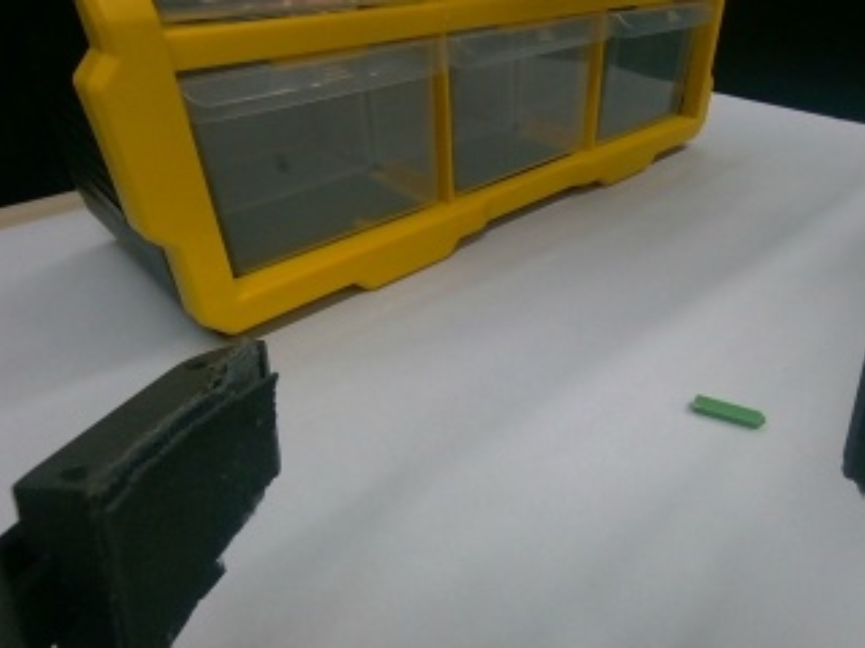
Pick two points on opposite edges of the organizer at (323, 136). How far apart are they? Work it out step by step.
Actual size ~ 32.6 cm
Edge pixels: (77, 166), (644, 166)
Apparent size = 644 - 77 = 567 px
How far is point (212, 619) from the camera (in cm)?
15.6
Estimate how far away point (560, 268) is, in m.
0.307
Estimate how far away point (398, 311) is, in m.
0.273
